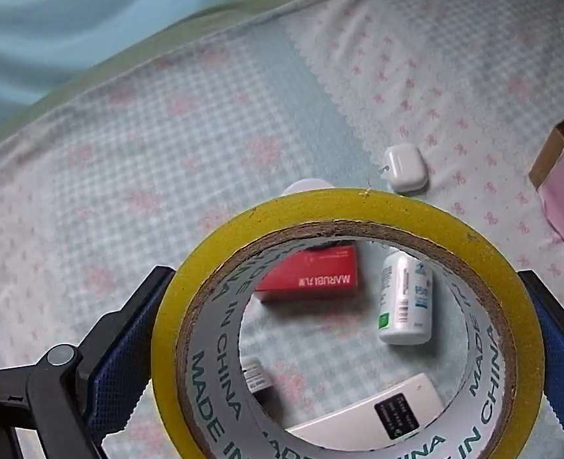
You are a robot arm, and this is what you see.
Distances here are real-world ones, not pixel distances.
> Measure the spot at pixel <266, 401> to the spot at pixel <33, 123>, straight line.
23.1 inches.
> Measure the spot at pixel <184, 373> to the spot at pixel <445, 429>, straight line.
3.1 inches.
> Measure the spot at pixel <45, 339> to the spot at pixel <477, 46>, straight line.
29.2 inches.
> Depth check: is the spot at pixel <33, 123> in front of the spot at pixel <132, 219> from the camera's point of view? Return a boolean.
False
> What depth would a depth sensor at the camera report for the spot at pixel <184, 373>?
3.8 inches.
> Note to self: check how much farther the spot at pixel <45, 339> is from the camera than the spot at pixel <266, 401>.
2.7 inches.
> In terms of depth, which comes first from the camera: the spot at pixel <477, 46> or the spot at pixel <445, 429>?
The spot at pixel <445, 429>.
